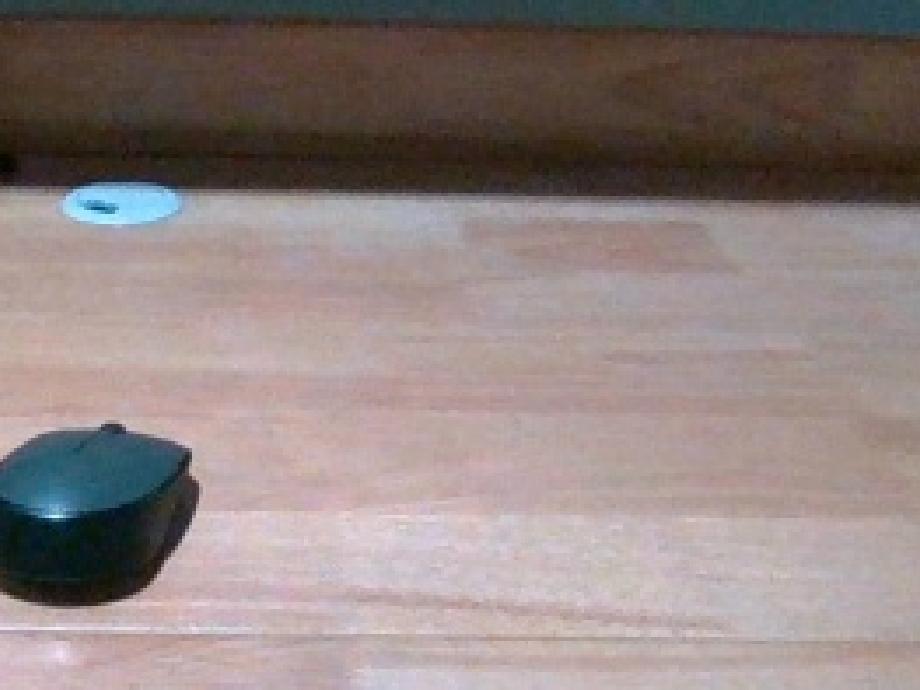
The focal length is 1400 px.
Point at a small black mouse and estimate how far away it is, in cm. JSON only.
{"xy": [89, 509], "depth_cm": 42.6}
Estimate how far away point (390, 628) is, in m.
0.426
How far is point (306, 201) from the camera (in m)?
0.760
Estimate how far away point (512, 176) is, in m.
0.800
